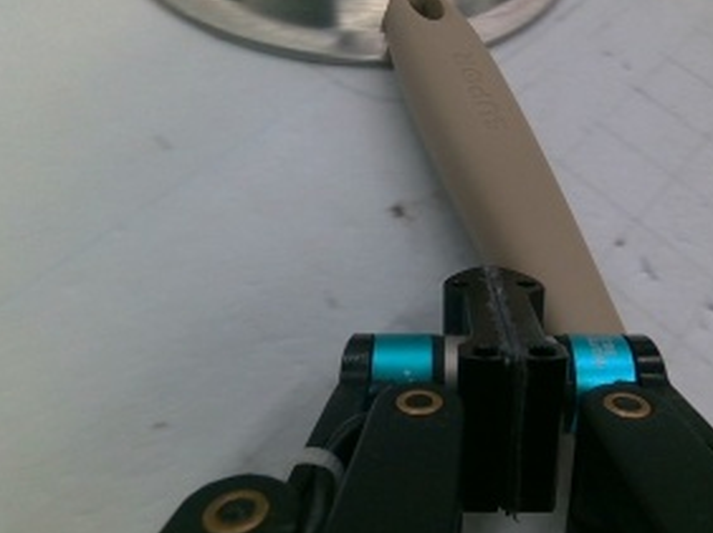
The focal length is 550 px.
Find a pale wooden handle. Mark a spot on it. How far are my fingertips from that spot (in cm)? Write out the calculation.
Where the fingertips would meet: at (482, 326), depth ~ 11.4 cm
Pale wooden handle: at (481, 145), depth ~ 10.2 cm
Forward = object depth - fingertip depth = 10.2 - 11.4 = -1.2 cm
Right of the fingertips ~ -0.1 cm
Down from the fingertips ~ -3.5 cm
Distance = sqrt(forward**2 + right**2 + down**2) = sqrt((-1.2)**2 + (-0.1)**2 + (-3.5)**2) = 3.7 cm
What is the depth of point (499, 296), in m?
0.08
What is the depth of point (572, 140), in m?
0.14
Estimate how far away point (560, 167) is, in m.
0.14
